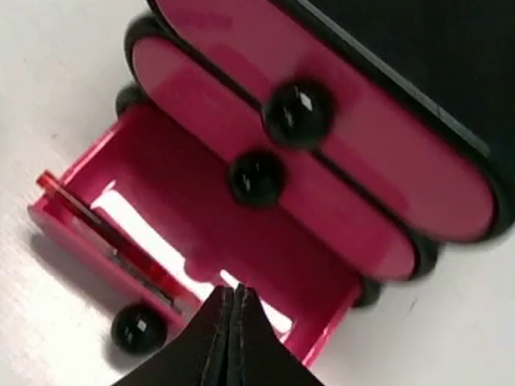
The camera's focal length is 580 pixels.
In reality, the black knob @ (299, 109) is 27 millimeters wide.
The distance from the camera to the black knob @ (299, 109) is 227 millimeters.
